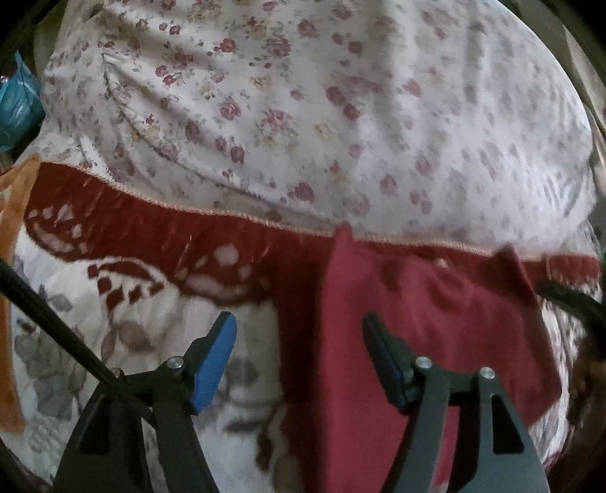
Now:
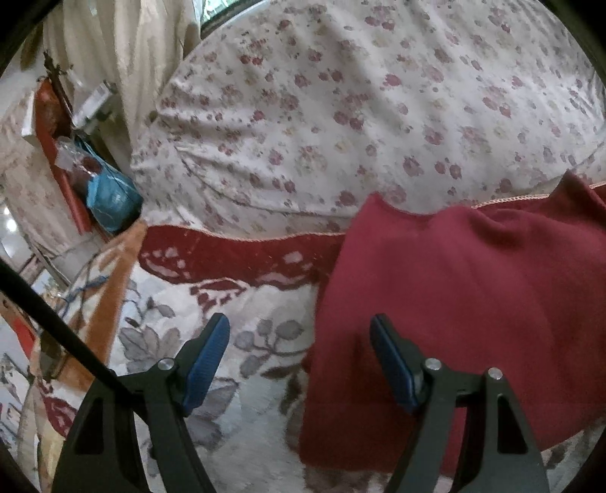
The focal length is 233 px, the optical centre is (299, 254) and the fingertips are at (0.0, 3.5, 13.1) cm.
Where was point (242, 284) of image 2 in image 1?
[156, 274]
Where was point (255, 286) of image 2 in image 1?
[175, 284]
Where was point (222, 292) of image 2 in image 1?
[129, 280]
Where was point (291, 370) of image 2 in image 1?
[256, 424]
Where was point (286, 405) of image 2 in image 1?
[263, 460]
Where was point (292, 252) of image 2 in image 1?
[224, 244]
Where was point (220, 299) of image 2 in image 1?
[128, 291]
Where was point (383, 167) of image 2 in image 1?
[359, 175]
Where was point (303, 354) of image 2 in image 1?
[266, 408]
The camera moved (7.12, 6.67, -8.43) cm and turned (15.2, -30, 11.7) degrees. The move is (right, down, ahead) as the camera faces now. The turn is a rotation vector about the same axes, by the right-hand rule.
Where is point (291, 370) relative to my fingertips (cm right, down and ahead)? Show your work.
Match in image 1: (256, 424)
Lens distortion: too large to triangulate
Depth: about 18.1 cm
Right of the camera: about -0.8 cm
Down from the camera: about 9.8 cm
From the fingertips = (right, down, depth) - fingertips = (-0.8, 9.8, 18.1) - (0.0, 3.5, 13.1) = (-0.8, 6.3, 5.0) cm
Would closing now pinch that exact spot? no
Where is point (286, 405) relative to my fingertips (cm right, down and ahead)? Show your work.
Match in image 1: (263, 460)
Lens distortion: too large to triangulate
Depth: about 15.3 cm
Right of the camera: about -1.1 cm
Down from the camera: about 11.7 cm
From the fingertips = (right, down, depth) - fingertips = (-1.1, 11.7, 15.3) - (0.0, 3.5, 13.1) = (-1.1, 8.2, 2.2) cm
Would closing now pinch that exact spot? no
